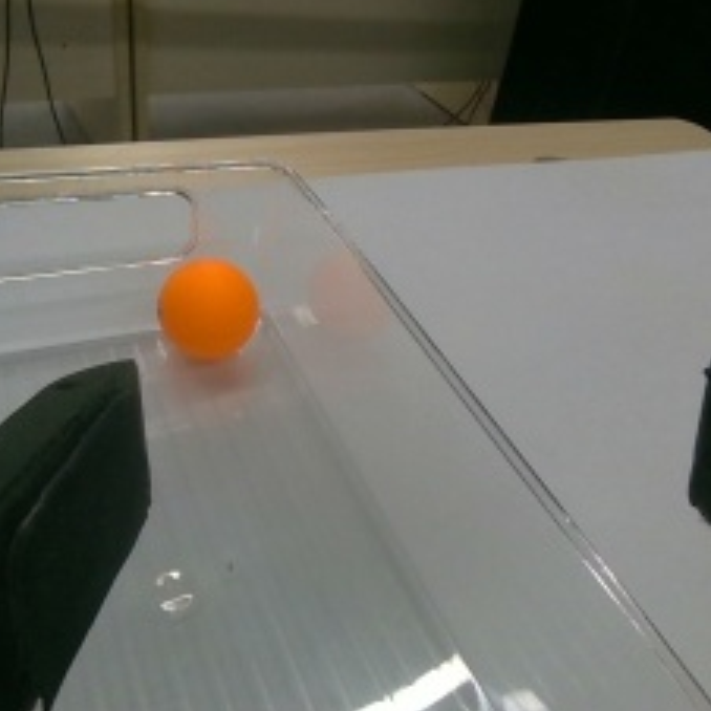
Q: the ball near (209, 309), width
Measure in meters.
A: 0.040 metres
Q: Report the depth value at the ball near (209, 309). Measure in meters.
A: 0.262 metres
